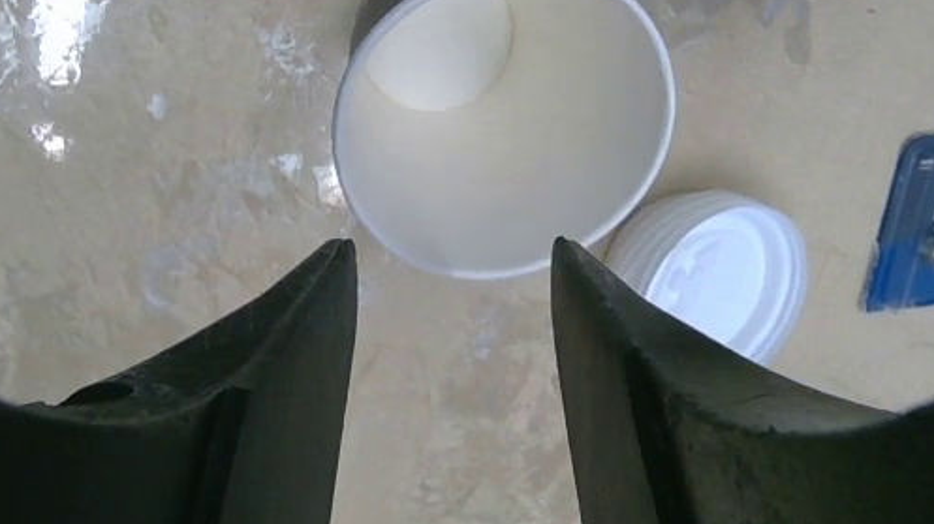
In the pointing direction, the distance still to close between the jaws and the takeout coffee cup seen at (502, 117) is 10.9 centimetres.
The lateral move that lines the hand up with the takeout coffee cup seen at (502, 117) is 1.7 centimetres to the right.
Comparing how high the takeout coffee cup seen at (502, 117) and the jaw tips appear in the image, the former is higher.
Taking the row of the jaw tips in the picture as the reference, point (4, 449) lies below it.
